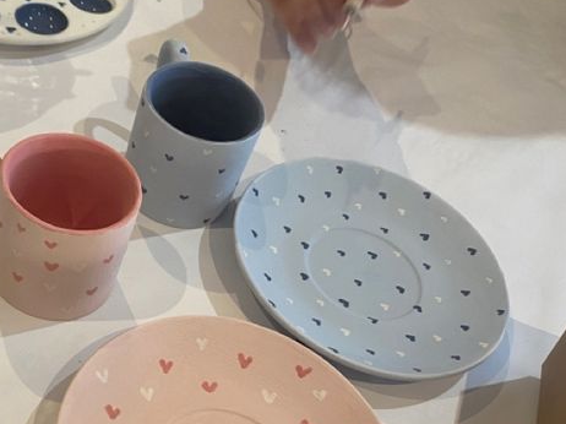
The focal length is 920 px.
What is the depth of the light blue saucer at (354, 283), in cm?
67.1
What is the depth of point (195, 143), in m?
0.65
